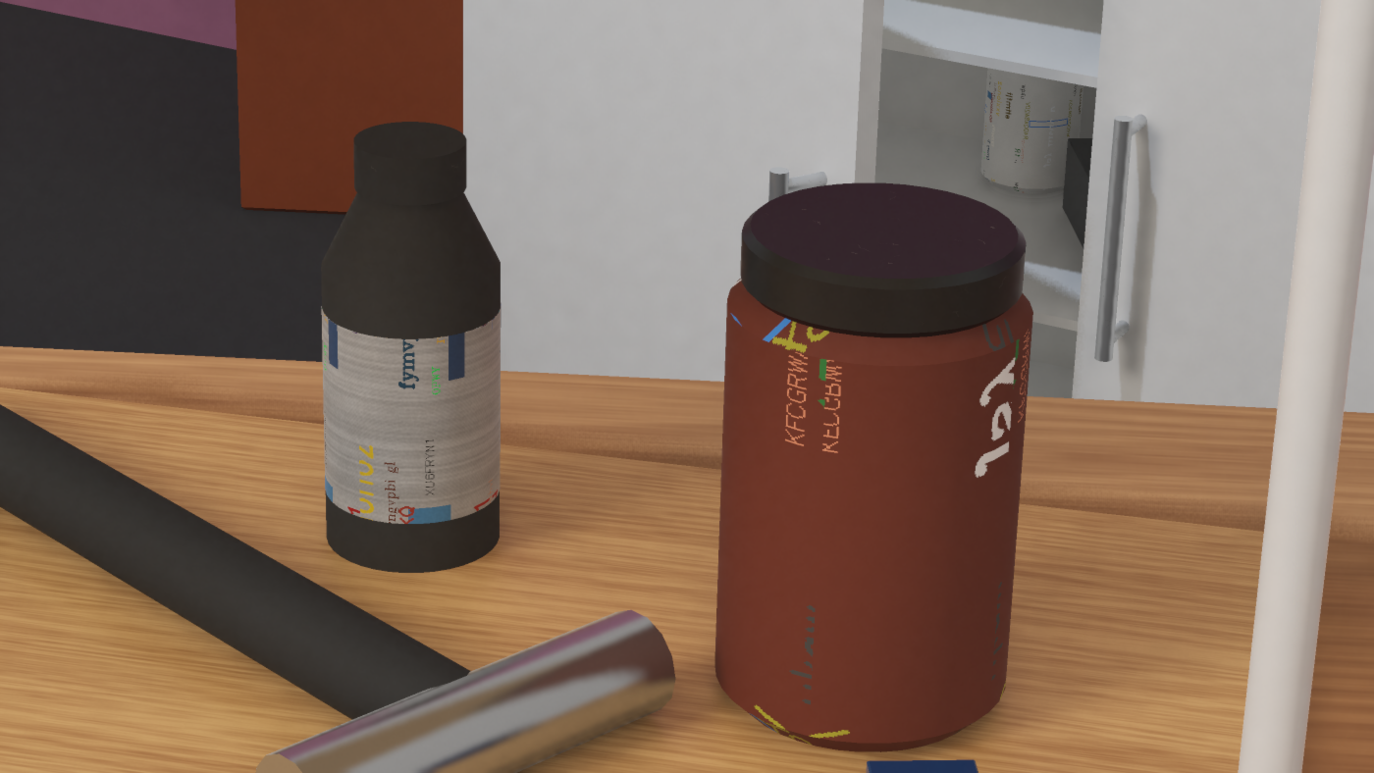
In camera coordinates, the jar seen at column 871, row 464 has a depth of 0.779 meters.
The bottle seen at column 411, row 360 is at a depth of 0.875 meters.
Measured from the camera, the closer of the point at column 1082, row 726 and the point at column 558, row 268 is the point at column 1082, row 726.
The offset in depth of the point at column 1048, row 21 relative to the point at column 721, row 534 is 1.232 meters.
Seen from the camera, the point at column 1294, row 137 lies at a depth of 1.890 meters.
The distance between the camera and the point at column 427, row 487 comes out to 0.890 meters.
The point at column 365, row 0 is at a depth of 2.963 meters.
